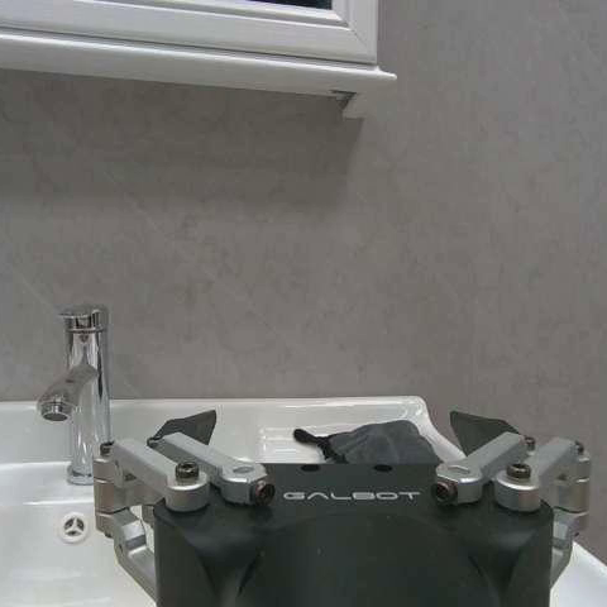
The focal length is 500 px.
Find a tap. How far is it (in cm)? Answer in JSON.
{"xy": [76, 398], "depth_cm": 42.7}
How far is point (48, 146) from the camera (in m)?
0.568
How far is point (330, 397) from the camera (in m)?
0.614
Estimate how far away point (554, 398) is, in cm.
64.5
